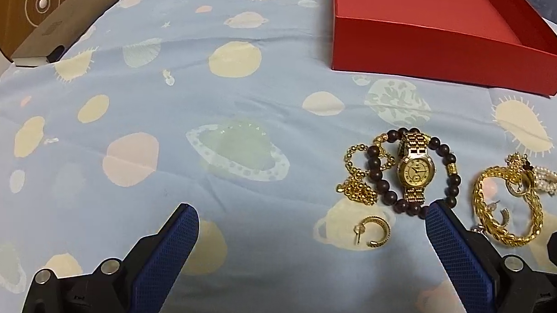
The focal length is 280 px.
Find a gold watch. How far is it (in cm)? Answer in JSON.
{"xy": [417, 170], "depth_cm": 15.3}
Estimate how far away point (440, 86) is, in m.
0.21
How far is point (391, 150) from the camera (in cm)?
17.5
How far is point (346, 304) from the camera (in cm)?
11.9
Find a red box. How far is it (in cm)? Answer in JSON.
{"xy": [415, 11], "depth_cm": 28.8}
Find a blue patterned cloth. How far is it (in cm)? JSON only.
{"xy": [202, 94], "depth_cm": 20.0}
